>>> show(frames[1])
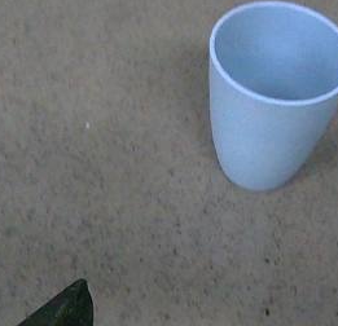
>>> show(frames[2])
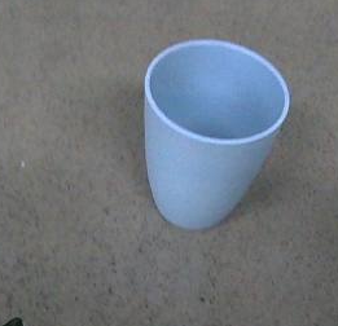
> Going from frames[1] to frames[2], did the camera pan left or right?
right
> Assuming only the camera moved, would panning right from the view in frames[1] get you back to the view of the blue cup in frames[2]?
yes
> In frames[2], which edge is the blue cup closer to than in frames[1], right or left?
left
